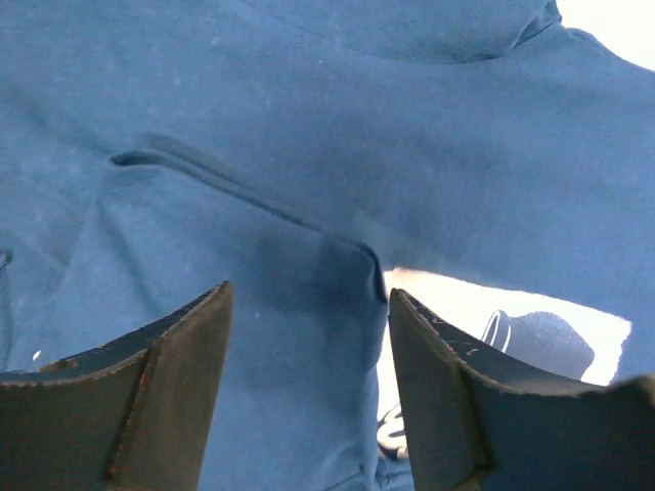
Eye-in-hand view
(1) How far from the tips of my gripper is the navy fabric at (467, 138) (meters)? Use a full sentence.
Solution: The gap between the jaw tips and the navy fabric is about 0.11 metres.
